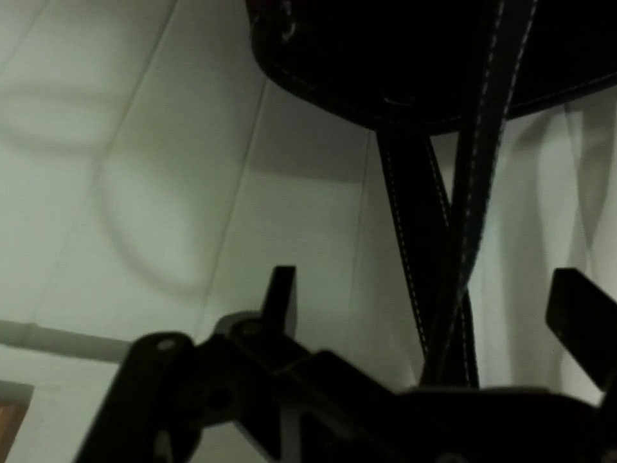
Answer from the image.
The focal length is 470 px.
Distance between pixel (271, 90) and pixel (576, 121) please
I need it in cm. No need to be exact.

Somewhere around 25 cm.

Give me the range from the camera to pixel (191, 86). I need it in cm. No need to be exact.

Depth: 33 cm.

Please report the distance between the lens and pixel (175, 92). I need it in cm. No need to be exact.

32 cm.

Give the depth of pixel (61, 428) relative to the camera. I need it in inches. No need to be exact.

8 in, roughly.

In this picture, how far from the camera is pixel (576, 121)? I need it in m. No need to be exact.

Maybe 0.38 m.

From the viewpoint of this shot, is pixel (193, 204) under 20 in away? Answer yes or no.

yes

